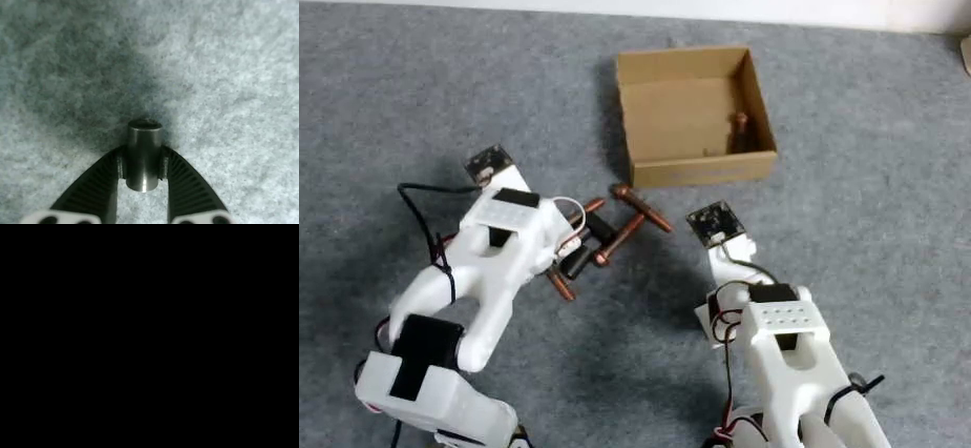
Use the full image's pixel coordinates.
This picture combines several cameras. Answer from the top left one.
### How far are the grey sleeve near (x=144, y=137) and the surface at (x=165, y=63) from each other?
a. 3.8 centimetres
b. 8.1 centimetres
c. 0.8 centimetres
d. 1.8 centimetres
a

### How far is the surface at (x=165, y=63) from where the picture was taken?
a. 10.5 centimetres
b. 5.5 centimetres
a

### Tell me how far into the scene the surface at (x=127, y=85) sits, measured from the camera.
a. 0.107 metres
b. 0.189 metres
a

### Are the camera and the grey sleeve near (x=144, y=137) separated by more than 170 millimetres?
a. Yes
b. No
b

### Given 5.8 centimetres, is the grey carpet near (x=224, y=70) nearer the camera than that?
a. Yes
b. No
b

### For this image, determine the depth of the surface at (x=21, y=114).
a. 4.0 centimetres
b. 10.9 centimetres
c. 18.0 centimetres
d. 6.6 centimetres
b

